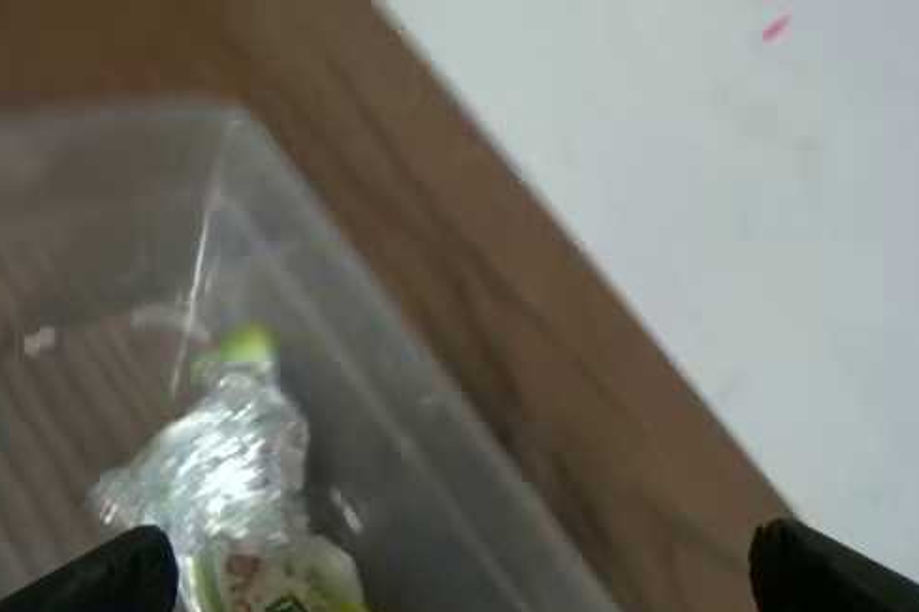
Please report the left/right offset of the wrapper at x=245, y=537 from the gripper.
Answer: 3 inches to the left
How much reach is still needed along the approach axis to get level with the wrapper at x=245, y=537?
Answer: 4 inches
